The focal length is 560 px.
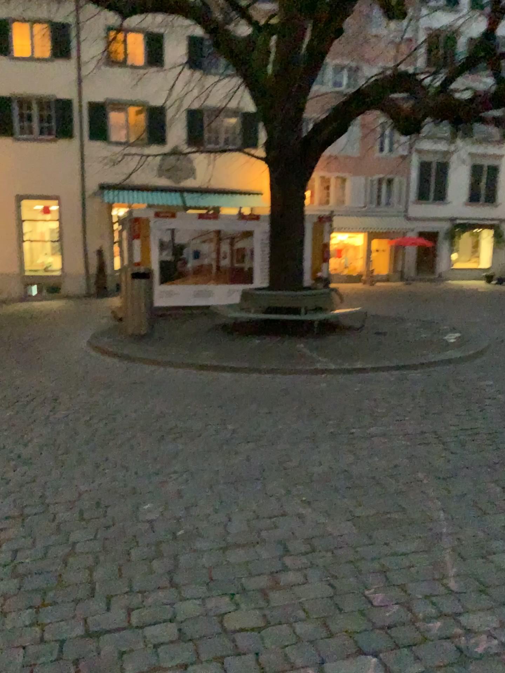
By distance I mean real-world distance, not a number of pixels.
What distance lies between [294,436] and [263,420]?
1.61 ft

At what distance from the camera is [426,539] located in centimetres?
283

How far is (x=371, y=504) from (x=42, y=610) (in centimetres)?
182

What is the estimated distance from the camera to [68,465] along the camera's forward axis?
3793 mm

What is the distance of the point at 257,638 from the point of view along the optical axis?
209 centimetres

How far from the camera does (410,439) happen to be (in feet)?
14.4

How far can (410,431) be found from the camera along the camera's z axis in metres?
4.58

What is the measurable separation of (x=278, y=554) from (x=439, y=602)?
0.74 meters

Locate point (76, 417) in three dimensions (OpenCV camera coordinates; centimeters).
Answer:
(-151, 77, 482)

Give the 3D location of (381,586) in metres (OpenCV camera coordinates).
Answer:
(0.56, 1.12, 2.42)

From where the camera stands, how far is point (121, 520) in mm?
3010

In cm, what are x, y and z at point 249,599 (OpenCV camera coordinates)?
(-1, 112, 232)

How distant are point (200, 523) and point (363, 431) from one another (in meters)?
2.02

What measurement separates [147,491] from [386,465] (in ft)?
5.31

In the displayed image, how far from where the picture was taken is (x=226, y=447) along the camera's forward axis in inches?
166

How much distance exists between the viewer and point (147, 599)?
2318 millimetres

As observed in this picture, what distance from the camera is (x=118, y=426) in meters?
4.67
